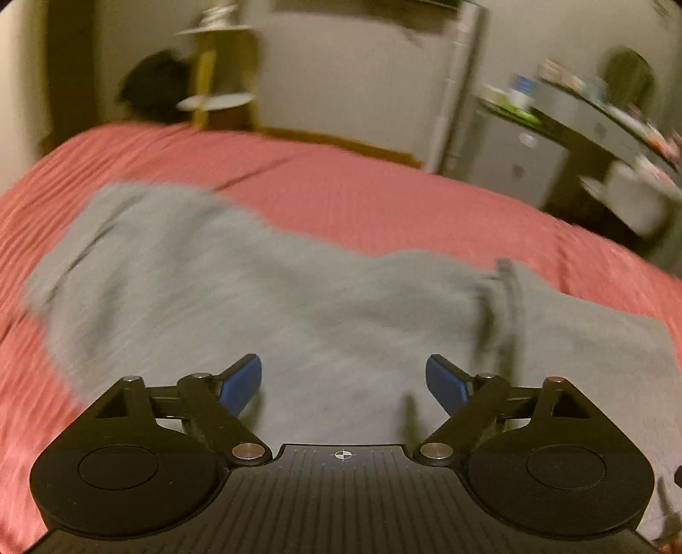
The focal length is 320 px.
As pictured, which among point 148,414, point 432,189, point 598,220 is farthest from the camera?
point 598,220

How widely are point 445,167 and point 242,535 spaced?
1704 mm

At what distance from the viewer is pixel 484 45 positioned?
116.6cm

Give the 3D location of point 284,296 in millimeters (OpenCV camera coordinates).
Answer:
(-40, 11, 235)

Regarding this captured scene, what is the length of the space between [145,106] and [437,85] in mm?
1626

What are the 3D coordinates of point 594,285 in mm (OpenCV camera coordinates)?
(331, 4, 311)

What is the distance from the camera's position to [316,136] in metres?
1.794

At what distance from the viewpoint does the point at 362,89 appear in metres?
1.566

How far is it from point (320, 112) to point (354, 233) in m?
1.689

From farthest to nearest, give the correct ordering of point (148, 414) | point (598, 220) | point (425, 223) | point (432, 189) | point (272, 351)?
point (598, 220), point (432, 189), point (425, 223), point (272, 351), point (148, 414)

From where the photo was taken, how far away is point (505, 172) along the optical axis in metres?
1.250

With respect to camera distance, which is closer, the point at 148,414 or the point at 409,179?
the point at 148,414

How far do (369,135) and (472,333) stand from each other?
69.66 inches

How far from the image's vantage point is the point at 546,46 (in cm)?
104.1

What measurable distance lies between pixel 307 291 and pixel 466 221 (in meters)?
0.237

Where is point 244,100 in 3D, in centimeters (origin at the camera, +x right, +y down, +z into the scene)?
(-52.2, -101.1, 151.4)

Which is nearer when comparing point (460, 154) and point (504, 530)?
point (504, 530)

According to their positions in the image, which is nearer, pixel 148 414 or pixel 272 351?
pixel 148 414

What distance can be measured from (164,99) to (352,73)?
1.062 m

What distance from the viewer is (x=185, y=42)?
147.2cm

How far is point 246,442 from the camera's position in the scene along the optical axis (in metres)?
0.063

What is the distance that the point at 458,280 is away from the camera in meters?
0.239

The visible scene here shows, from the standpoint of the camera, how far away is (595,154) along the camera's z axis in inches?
43.44
